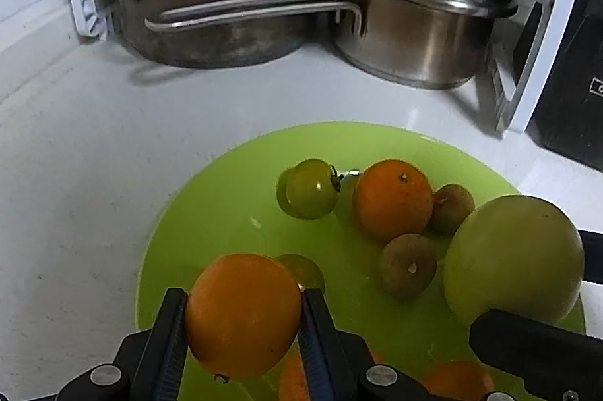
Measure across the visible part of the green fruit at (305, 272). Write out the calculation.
Real size ≈ 2.2 cm
Opposite edges: (289, 253), (322, 292)
Size in pixels = √((322 - 289)² + (292 - 253)²) = 51 px
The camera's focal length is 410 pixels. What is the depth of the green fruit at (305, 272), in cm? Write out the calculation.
Depth = focal length × real size / size in pixels = 410 × 2.2 / 51 = 17.7 cm
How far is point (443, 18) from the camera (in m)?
0.260
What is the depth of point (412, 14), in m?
0.267
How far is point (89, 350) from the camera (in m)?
0.166
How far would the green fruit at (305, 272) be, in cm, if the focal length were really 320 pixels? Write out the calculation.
Depth = focal length × real size / size in pixels = 320 × 2.2 / 51 = 13.8 cm
